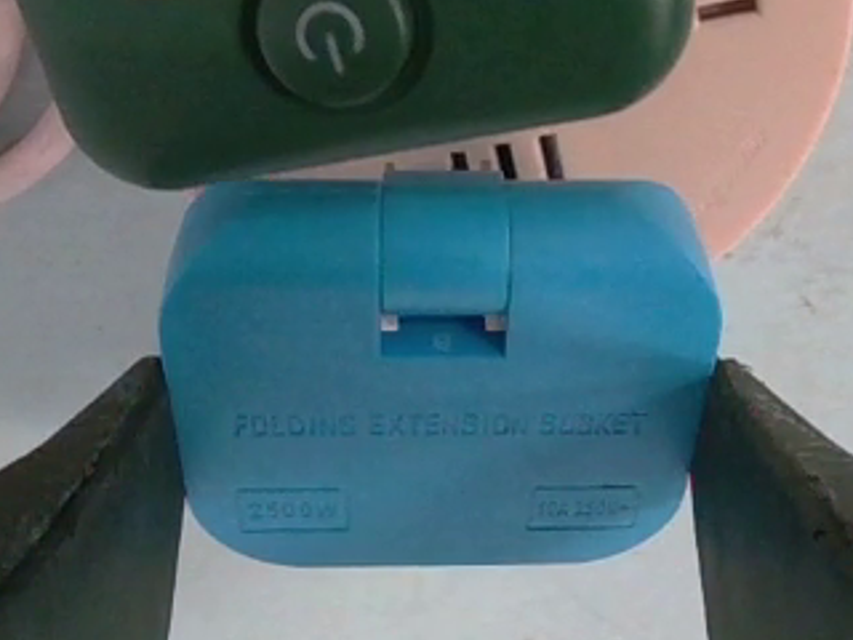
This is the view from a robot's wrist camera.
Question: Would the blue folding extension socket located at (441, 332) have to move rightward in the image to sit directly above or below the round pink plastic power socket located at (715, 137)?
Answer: Yes

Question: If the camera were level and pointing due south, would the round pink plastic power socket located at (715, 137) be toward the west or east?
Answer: West

